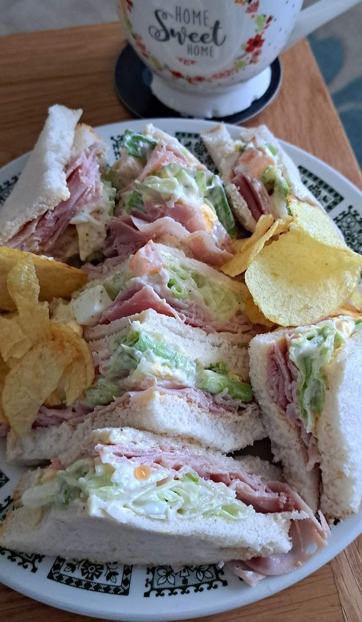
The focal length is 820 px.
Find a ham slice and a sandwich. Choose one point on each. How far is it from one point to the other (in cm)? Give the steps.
Ham slice: at (244, 491), depth ≈ 37.7 cm
Sandwich: at (154, 389), depth ≈ 37.6 cm
Gap across the image ≈ 6.2 cm
Depth gap = 37.7 - 37.6 = 0.1 cm
Straight-line distance = √(gap across the image² + depth gap²) = √(6.2² + 0.1²) = 6.2 cm
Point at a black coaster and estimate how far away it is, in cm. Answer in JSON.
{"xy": [154, 108], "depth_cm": 53.6}
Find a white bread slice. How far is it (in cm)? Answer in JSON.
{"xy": [142, 419], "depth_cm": 37.3}
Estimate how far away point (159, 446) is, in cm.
37.7
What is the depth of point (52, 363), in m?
0.406
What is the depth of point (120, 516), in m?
0.343
